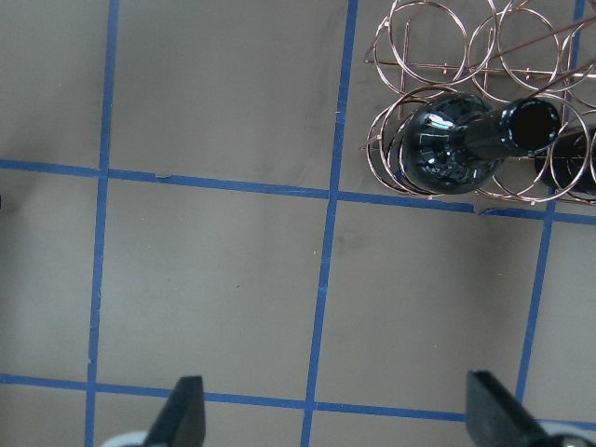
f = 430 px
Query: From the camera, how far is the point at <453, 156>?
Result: 28.2 cm
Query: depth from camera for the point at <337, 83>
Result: 44.9 cm
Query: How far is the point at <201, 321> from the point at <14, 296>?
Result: 20.5 cm
